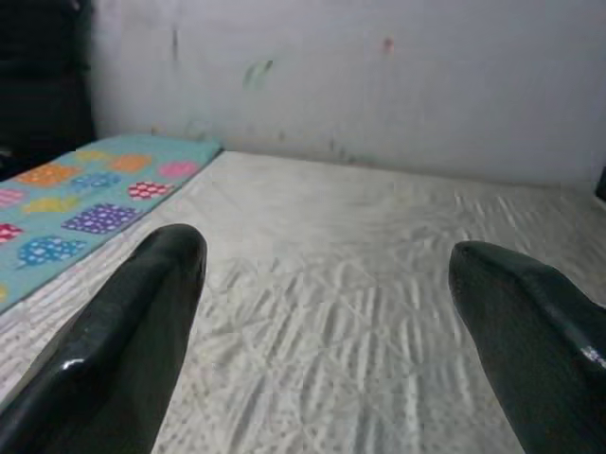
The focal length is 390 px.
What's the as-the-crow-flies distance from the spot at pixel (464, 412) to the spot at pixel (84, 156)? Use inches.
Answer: Straight line: 48.4in.
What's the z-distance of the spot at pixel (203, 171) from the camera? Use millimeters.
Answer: 1166mm, roughly.
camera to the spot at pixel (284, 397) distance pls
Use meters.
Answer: 0.493m from the camera.
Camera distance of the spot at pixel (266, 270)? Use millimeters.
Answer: Roughly 734mm.
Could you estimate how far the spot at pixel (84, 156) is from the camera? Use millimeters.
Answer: Estimated at 1200mm.
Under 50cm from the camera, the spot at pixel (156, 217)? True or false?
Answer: False.
